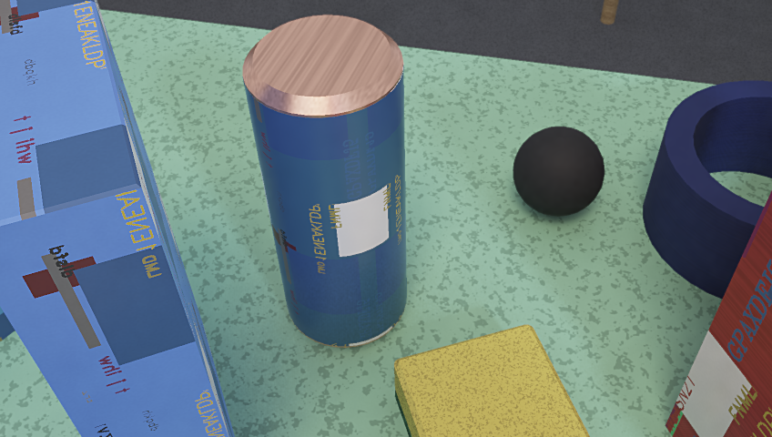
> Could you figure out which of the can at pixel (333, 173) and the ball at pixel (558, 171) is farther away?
ball
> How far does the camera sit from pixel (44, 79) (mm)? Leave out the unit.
191
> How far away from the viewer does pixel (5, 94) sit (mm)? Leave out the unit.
187
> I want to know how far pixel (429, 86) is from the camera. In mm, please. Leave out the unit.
467
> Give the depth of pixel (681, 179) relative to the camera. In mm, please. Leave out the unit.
342
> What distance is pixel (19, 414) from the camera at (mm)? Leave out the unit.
327
